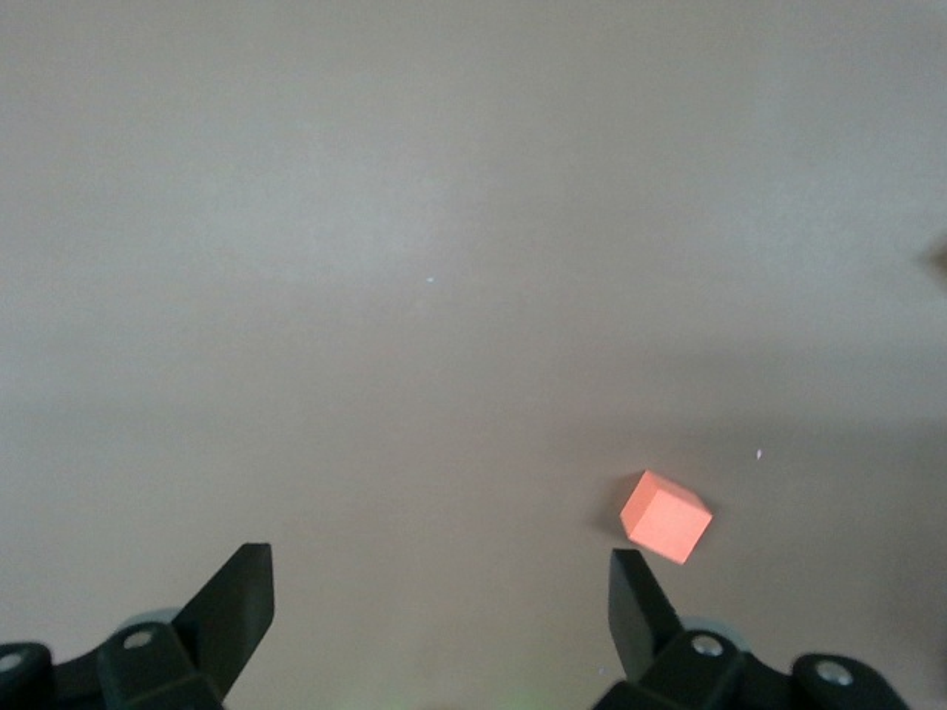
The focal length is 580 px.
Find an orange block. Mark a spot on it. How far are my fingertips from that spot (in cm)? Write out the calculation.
Where the fingertips would meet: at (442, 578), depth ≈ 16.4 cm
Orange block: at (666, 518), depth ≈ 58.4 cm
Ahead = object depth − fingertip depth = 58.4 − 16.4 = 42.0 cm
Right of the fingertips ≈ 20.3 cm
Down from the fingertips ≈ 9.8 cm
Distance = √(ahead² + right² + down²) = √(42.0² + 20.3² + 9.8²) = 47.7 cm
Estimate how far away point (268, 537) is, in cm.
67.5
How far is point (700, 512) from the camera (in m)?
0.581
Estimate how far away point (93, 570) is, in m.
0.697
